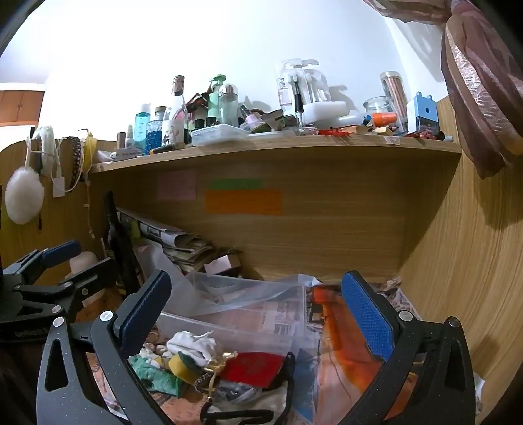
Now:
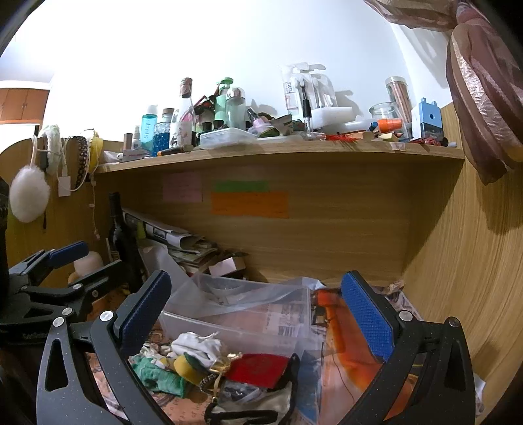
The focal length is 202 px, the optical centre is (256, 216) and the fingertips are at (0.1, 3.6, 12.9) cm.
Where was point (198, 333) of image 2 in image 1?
[193, 332]
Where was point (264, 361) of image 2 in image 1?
[260, 360]
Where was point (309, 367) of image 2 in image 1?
[305, 365]
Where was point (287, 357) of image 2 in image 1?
[282, 356]
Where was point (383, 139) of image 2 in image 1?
[377, 133]
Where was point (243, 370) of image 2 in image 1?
[238, 369]
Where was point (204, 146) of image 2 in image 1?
[195, 143]
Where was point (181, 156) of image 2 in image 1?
[173, 154]
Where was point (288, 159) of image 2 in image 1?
[280, 155]
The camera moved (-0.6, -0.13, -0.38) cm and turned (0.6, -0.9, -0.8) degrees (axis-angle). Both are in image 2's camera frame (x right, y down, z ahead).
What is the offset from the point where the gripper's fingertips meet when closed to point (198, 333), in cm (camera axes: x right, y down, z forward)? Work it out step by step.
In image 1: (193, 332)
Lens distortion: too large to triangulate
Depth ≈ 28.7 cm
Right of the camera ≈ -9.8 cm
Down from the camera ≈ 19.5 cm
Offset = (right, down, depth) - fingertips = (-9.8, 19.5, 28.7) - (0.1, 3.6, 12.9) = (-9.9, 15.9, 15.8) cm
Between the fingers? no
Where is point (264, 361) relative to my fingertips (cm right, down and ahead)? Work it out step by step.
In image 1: (260, 360)
Lens distortion: too large to triangulate
Depth ≈ 22.6 cm
Right of the camera ≈ 1.1 cm
Down from the camera ≈ 20.1 cm
Offset = (right, down, depth) - fingertips = (1.1, 20.1, 22.6) - (0.1, 3.6, 12.9) = (1.0, 16.5, 9.7) cm
Between the fingers? no
